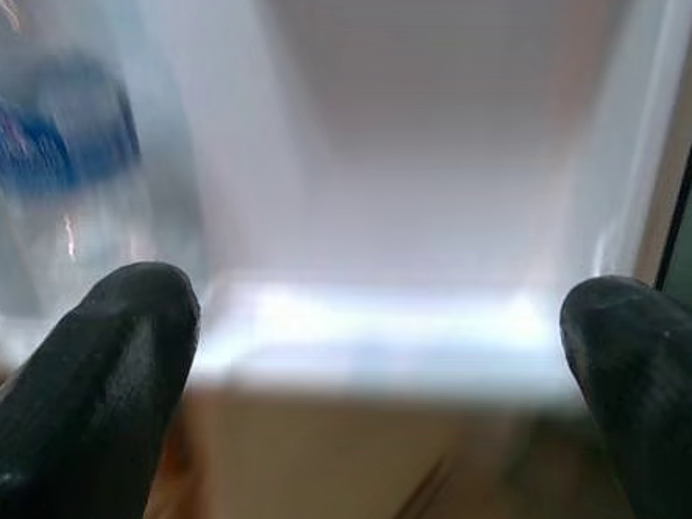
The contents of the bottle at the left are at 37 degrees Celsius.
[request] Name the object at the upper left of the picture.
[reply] It is a clear bottle with a blue label.
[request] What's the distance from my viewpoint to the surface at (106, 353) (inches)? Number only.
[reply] 2.8
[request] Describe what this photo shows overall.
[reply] Two dark gripper fingers reach in from the lower left and lower right, in front of a pale, glossy white object with a bright reflection. A clear bottle with a blue label is at the left, and there are brownish areas along the bottom. Most of the scene behind the fingers is blurred.
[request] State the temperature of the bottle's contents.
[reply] The bottle's contents are at 37 degrees Celsius.
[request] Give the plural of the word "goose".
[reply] Geese
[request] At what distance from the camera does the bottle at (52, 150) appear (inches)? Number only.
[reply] 9.7
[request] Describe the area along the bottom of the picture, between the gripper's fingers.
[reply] It is a blurry, brownish area.
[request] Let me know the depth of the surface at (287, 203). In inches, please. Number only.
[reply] 12.4
